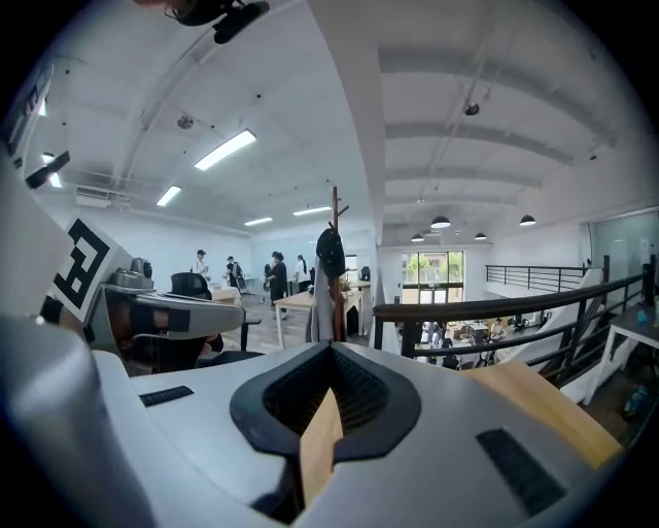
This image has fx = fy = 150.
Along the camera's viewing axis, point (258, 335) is 246 cm out.
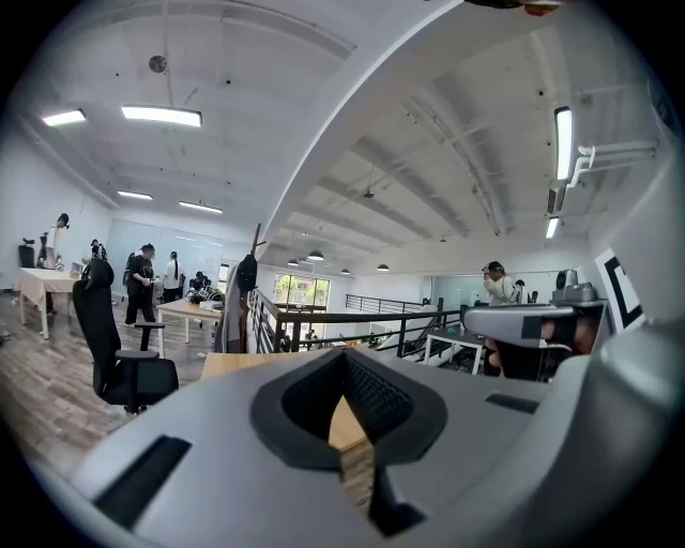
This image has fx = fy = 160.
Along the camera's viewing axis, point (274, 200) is 427 cm out.
